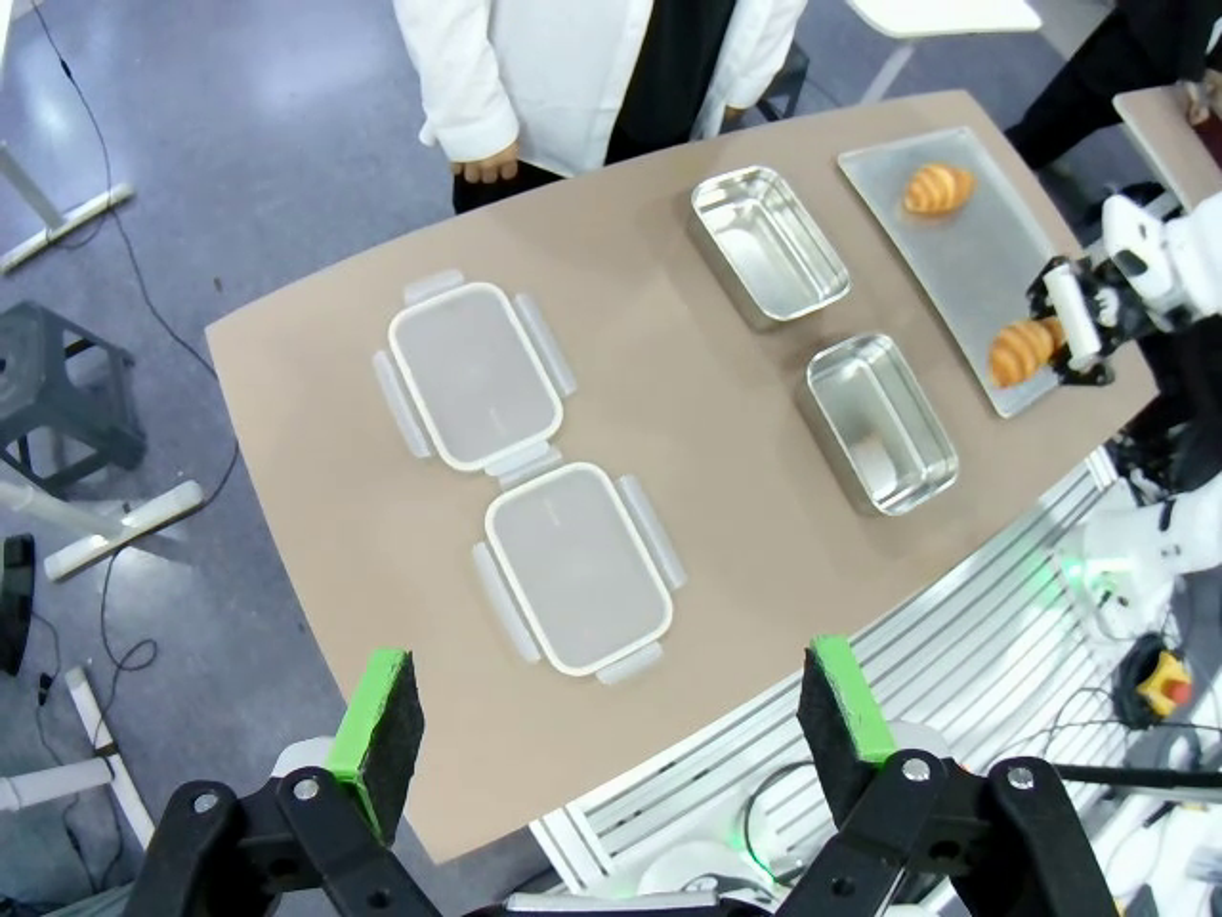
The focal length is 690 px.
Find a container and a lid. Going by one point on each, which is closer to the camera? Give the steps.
Container: at (760, 243), depth ≈ 78.0 cm
Lid: at (587, 587), depth ≈ 64.9 cm
Depths: 64.9 < 78.0
Closer: lid
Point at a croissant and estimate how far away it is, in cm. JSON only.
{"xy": [940, 190], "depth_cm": 80.9}
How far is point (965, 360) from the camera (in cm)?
79.3
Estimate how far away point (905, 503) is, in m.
0.675
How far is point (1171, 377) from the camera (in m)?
1.632
